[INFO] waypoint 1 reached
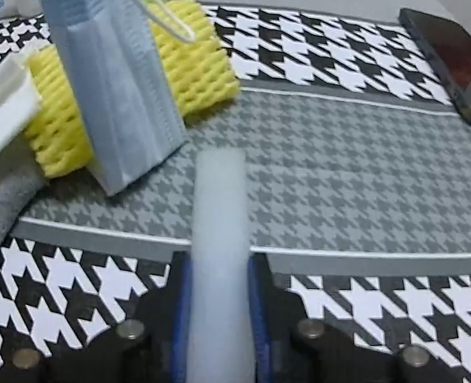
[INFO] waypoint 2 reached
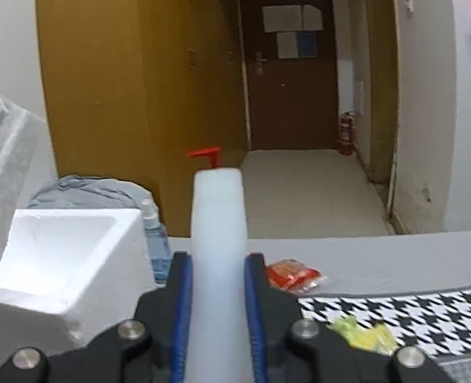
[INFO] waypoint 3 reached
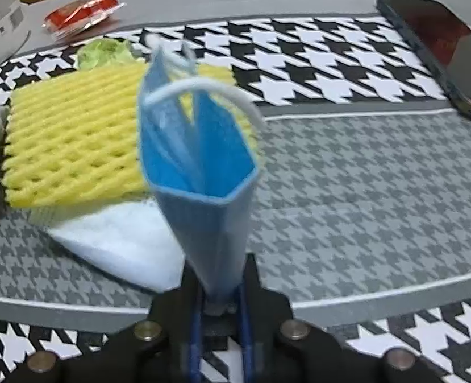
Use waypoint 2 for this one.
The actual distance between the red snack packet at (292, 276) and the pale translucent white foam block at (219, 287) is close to 36 cm.
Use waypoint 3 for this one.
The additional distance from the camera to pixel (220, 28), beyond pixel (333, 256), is 12 cm.
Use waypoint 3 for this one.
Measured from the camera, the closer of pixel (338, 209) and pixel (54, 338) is pixel (54, 338).
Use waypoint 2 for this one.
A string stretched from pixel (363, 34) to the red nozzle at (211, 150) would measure 290 cm.
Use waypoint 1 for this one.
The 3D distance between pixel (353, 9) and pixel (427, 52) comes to 9 cm.
